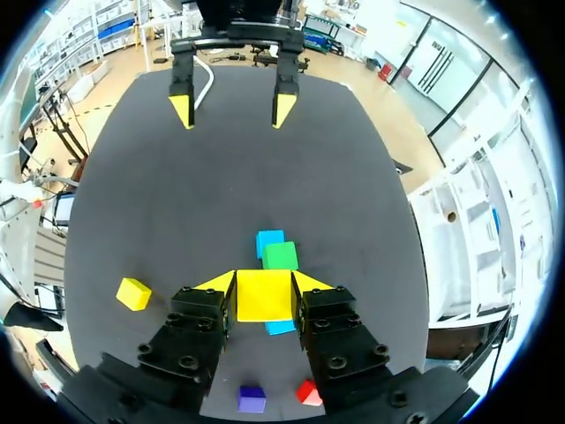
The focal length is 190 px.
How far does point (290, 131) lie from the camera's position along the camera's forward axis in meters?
0.333

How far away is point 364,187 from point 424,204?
1352 millimetres

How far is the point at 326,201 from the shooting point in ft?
0.917

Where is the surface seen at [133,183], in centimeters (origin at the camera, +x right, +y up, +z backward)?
(-21.5, 3.5, -23.4)

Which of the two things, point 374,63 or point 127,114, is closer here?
point 127,114

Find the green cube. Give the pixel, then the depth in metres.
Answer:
(282, 256), 0.175 metres

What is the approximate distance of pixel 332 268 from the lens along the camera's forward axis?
237mm

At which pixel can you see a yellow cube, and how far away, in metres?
(265, 295), 0.109 metres

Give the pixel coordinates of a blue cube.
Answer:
(269, 239)

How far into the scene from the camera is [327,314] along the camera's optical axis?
0.239 feet

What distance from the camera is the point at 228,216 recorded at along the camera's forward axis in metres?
0.242

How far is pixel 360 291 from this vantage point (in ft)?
0.750

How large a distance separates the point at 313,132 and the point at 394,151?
1.897 meters

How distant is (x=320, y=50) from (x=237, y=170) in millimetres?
3831

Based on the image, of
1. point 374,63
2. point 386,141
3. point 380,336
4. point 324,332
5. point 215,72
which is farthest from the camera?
point 374,63

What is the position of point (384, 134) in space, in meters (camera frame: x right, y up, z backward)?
(1.318, 0.827, -1.765)

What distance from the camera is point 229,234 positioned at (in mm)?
233

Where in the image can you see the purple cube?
(251,399)

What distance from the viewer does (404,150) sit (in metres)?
1.757

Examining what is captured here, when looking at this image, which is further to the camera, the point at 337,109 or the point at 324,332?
the point at 337,109

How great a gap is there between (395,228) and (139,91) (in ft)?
2.179
